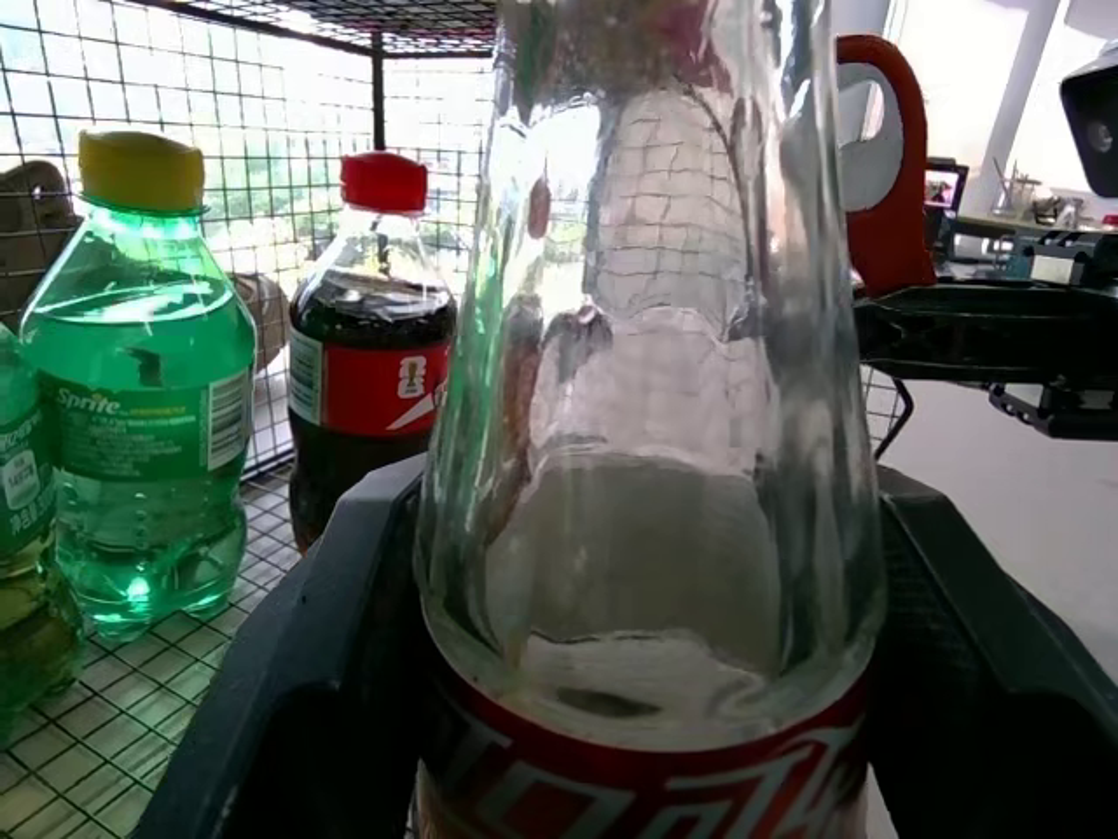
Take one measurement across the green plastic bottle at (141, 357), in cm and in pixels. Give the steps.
Real size ≈ 15.0 cm
Edges: (103, 132), (185, 612)
Size in pixels = √((185 - 103)² + (612 - 132)²) = 487 px
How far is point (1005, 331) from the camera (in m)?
0.183
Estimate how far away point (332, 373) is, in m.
0.233
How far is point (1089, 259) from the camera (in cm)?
18.1
